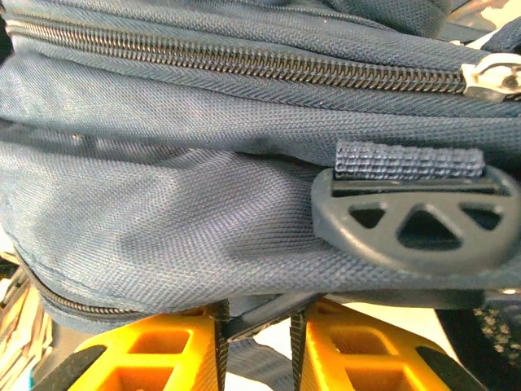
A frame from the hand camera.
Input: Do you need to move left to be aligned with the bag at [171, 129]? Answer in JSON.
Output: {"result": true}
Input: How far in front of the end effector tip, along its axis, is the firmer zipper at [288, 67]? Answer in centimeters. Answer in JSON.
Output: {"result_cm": 1.3}
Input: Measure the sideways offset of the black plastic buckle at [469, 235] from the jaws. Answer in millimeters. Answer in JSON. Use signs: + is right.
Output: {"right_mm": 33}
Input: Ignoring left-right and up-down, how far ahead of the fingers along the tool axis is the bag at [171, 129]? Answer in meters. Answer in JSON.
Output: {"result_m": 0.009}
